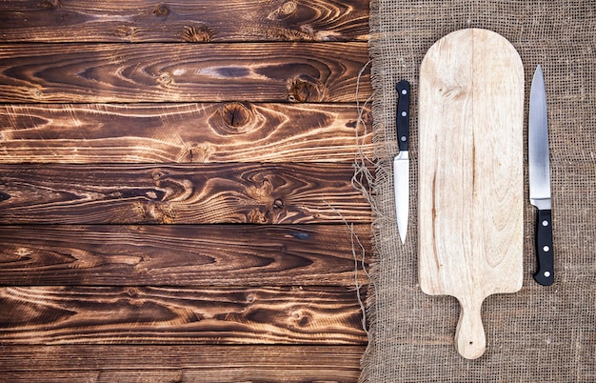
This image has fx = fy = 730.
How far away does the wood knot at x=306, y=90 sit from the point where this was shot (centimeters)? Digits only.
112.8

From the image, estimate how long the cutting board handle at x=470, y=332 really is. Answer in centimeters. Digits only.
8.3

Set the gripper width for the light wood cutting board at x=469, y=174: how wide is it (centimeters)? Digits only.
15.0

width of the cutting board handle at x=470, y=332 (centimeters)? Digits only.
4.3

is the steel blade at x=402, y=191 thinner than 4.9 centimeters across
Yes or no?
Yes

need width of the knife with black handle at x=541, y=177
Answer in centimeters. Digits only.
2.9

